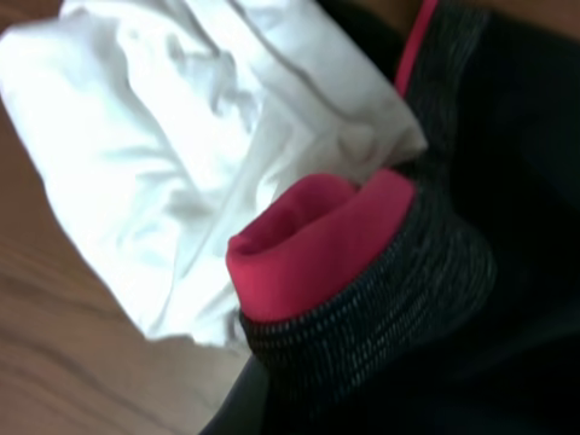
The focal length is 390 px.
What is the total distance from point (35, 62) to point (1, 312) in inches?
8.32

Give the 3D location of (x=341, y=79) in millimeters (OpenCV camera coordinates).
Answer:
(29, -79, 223)

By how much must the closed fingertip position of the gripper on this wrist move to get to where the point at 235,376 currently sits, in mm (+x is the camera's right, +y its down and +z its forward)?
(-41, 85, 197)

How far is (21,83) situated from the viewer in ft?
0.68

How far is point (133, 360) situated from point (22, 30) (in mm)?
228

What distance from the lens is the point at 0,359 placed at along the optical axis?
30.8 cm

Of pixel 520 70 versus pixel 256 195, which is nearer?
pixel 256 195

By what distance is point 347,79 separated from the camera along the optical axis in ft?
0.73

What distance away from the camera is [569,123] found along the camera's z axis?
0.26 metres

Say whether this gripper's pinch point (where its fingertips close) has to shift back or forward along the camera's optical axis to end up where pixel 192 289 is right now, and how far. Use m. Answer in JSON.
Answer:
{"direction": "forward", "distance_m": 0.111}

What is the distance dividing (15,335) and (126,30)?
0.824ft

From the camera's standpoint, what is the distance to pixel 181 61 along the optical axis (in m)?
0.22

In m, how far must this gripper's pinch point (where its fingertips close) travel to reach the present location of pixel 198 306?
0.12

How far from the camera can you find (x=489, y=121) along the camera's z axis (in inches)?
10.23

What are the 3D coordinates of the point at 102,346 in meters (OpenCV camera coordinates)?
(-0.145, 0.099, 0.301)

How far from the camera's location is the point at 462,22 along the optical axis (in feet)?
0.88

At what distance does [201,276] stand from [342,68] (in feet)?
0.46

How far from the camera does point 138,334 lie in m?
0.30

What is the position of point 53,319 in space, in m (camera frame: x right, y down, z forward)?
(-0.184, 0.080, 0.305)

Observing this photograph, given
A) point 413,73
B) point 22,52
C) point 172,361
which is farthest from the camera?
point 172,361

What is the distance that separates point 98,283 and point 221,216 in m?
0.15

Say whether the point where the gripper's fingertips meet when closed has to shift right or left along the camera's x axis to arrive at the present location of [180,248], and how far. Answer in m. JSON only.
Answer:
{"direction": "left", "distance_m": 0.058}

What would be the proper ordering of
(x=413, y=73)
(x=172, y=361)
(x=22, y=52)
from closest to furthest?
(x=22, y=52)
(x=413, y=73)
(x=172, y=361)

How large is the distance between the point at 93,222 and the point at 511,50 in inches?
11.57

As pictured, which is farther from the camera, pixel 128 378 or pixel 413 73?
pixel 128 378

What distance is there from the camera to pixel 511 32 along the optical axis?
0.903 feet

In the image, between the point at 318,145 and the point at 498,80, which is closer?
the point at 318,145
